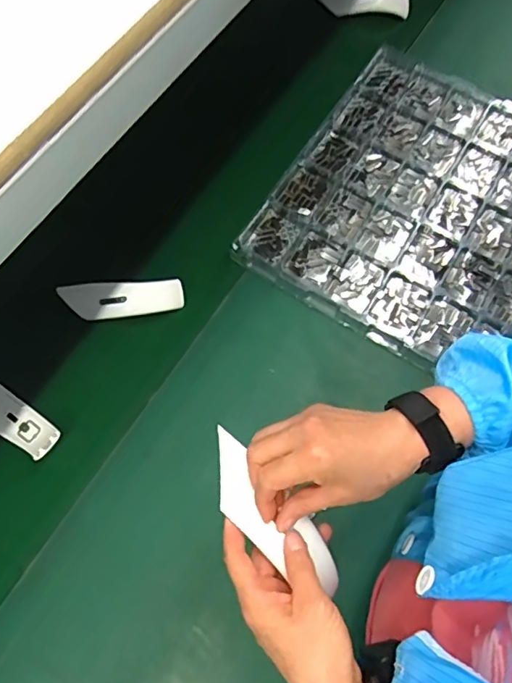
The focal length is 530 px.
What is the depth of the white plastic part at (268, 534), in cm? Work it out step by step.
Endpoints: (218, 458), (337, 589)
Real size ≈ 14.2 cm
Size in the image = √((337 − 218)² + (589 − 458)²) = 177 px
Distance = focal length × real size ÷ size in the image = 530 × 14.2 ÷ 177 = 42.5 cm
